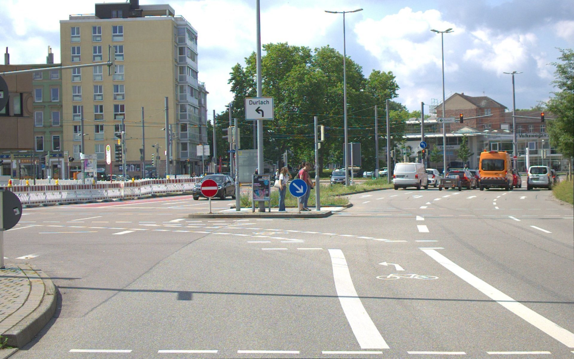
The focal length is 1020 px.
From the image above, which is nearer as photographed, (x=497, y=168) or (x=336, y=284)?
(x=336, y=284)

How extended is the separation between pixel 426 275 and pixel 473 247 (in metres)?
6.05

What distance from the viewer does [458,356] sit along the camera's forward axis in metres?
8.66

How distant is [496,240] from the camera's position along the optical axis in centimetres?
2281

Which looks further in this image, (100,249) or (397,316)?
(100,249)

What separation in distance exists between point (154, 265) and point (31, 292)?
4651 millimetres

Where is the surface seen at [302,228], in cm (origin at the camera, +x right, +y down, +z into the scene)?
(46, 137, 2696)

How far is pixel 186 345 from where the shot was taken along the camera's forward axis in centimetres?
911

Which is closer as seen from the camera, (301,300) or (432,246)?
(301,300)

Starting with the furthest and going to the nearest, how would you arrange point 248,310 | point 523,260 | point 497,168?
point 497,168
point 523,260
point 248,310

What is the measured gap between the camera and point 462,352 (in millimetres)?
9031

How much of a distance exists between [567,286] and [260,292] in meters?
4.26

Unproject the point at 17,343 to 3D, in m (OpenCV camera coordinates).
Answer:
(-2.26, 1.41, 8.65)

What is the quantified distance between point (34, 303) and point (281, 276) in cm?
492

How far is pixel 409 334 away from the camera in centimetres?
984

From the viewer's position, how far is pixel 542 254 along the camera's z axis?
1919 cm

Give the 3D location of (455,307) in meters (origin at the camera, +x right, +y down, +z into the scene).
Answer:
(1.97, 1.51, 11.81)

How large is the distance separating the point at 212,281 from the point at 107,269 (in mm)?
2378

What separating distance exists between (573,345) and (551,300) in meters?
3.33

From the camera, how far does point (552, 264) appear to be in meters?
17.1

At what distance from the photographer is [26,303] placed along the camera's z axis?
1104 centimetres

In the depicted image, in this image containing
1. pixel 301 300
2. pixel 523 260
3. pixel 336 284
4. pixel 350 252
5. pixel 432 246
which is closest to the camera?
pixel 301 300

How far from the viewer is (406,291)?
13.3 m
